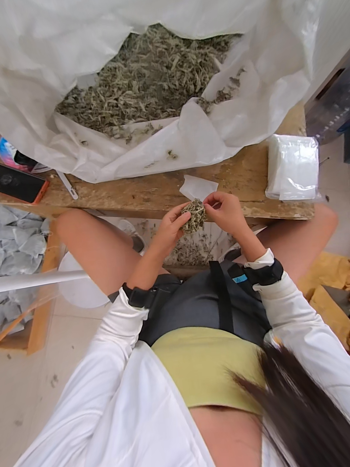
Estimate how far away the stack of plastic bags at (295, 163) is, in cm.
41.9
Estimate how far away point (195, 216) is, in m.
0.332
